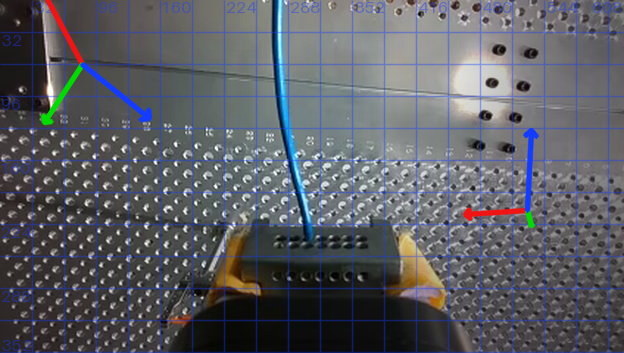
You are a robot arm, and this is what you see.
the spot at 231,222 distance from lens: 47 cm
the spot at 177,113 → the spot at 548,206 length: 39 cm
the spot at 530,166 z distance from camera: 45 cm
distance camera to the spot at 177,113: 43 cm
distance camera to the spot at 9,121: 43 cm
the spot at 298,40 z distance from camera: 41 cm
